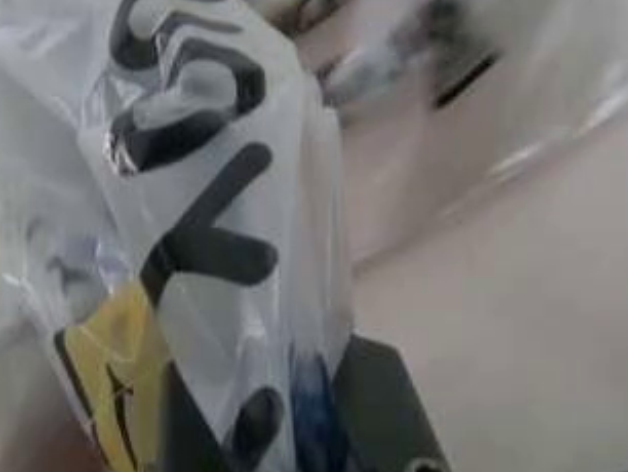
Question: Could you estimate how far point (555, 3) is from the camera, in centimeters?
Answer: 36.6 cm

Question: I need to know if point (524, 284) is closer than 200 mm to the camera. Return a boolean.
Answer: False

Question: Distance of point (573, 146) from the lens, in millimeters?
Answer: 392 mm

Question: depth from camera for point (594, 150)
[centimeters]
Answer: 39.2 cm

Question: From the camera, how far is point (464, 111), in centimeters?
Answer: 38.8 cm

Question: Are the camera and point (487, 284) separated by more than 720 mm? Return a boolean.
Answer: False

